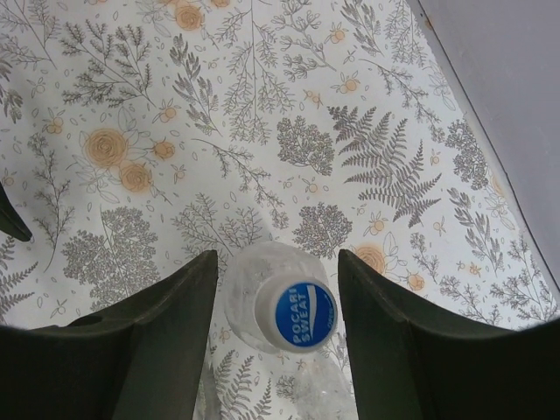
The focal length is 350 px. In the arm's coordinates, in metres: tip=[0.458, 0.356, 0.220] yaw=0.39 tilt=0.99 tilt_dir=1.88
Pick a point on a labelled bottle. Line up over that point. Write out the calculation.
Labelled bottle: pixel (281, 305)
Where the gripper would land: (253, 254)
Offset right in the picture ≈ 0.000 m
Offset up in the picture ≈ -0.018 m
Picture right, in the arm's axes = (cos(yaw), sin(yaw)) = (cos(0.39), sin(0.39)) = (0.925, 0.380)
Picture up, in the arm's axes = (-sin(yaw), cos(yaw)) = (-0.380, 0.925)
Move = offset right * picture right + offset up * picture up = 0.000 * (0.925, 0.380) + (-0.018) * (-0.380, 0.925) = (0.007, -0.017) m
Goal = tip + move = (0.458, 0.356) + (0.007, -0.017) = (0.465, 0.339) m
Length of the move = sqrt(0.007^2 + (-0.017)^2) = 0.018 m
Already lined up (within 0.02 m)? 0.018 < 0.02, so yes
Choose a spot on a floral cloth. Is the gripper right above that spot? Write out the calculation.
Floral cloth: pixel (176, 129)
Where the gripper would land: (253, 254)
Offset right in the picture ≈ -0.080 m
Offset up in the picture ≈ 0.126 m
Picture right, in the arm's axes = (cos(yaw), sin(yaw)) = (cos(0.39), sin(0.39)) = (0.925, 0.380)
Picture up, in the arm's axes = (-sin(yaw), cos(yaw)) = (-0.380, 0.925)
Move = offset right * picture right + offset up * picture up = -0.080 * (0.925, 0.380) + 0.126 * (-0.380, 0.925) = (-0.122, 0.086) m
Goal = tip + move = (0.458, 0.356) + (-0.122, 0.086) = (0.336, 0.442) m
Length of the move = sqrt((-0.122)^2 + 0.086^2) = 0.149 m
Lined up (within 0.02 m)? 0.149 >= 0.02, so no
